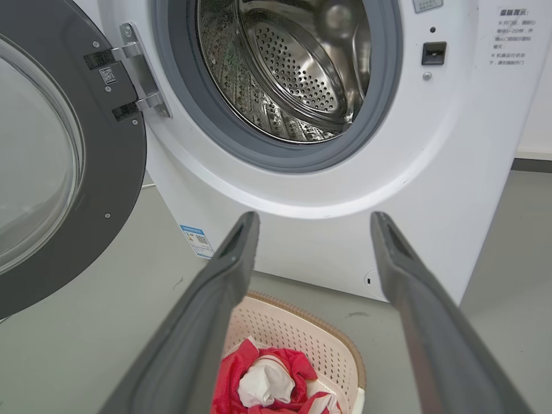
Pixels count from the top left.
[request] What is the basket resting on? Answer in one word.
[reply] Floor
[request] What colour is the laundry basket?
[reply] The laundry basket is beige.
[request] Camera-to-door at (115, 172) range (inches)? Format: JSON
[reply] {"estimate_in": 18.5}
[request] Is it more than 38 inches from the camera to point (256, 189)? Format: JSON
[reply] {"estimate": false}
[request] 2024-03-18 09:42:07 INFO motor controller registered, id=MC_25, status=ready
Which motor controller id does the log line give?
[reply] The motor controller id in the log line is MC_25.
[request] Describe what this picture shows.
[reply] A gripper points towards an open front-loading washing machine, with a basket of red and white laundry on the floor in front of it.
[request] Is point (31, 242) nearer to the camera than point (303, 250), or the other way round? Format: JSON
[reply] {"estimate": "point (31, 242)"}
